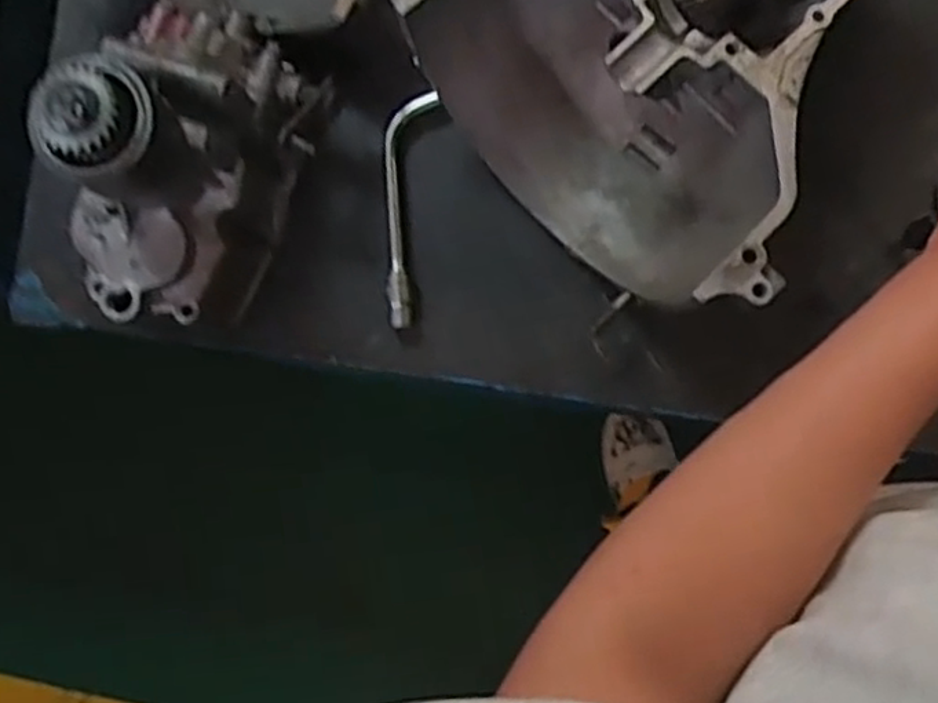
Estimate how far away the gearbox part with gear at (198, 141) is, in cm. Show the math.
Edge pixels: (180, 2), (180, 325)
Physical size ~ 21.4 cm
Size in pixels = 325 - 2 = 323 px
Focal length ~ 900 px
Distance = focal length * physical size / size in pixels = 900 * 21.4 / 323 = 59.6 cm
